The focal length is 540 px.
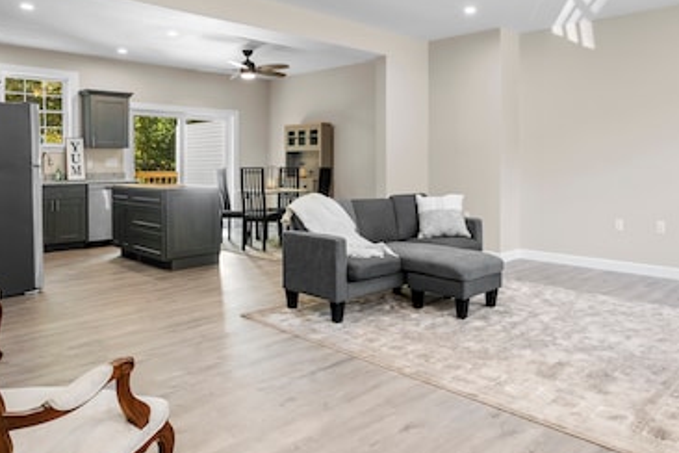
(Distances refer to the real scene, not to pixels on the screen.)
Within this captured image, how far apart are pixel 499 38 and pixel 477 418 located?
16.1 ft

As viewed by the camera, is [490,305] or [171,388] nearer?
[171,388]

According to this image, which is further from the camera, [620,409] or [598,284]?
[598,284]

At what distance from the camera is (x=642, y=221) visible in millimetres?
5453

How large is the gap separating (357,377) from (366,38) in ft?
14.8

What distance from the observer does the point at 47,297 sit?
5042 mm

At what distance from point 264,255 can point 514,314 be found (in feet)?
12.4

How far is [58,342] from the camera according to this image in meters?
3.83

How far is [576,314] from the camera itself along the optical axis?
4073mm

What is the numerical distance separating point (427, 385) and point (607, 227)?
386 centimetres

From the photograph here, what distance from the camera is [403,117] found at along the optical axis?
671 centimetres

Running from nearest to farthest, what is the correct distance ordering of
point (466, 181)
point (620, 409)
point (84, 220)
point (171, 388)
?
point (620, 409)
point (171, 388)
point (466, 181)
point (84, 220)

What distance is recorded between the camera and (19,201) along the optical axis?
500 centimetres

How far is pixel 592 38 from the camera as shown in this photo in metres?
5.66

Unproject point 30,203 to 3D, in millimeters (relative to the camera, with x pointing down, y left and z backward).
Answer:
(-236, 2692, -5053)

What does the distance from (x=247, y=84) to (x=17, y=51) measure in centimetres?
341

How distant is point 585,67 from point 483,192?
187 centimetres

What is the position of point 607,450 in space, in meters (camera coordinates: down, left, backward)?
(0.92, -1.12, -2.23)

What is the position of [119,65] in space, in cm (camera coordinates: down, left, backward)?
(-244, 327, -823)

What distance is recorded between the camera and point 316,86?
29.3 feet

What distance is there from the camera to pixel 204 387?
3025 millimetres

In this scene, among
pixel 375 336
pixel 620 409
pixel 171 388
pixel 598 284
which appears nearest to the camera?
pixel 620 409

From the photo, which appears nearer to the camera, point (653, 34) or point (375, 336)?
point (375, 336)
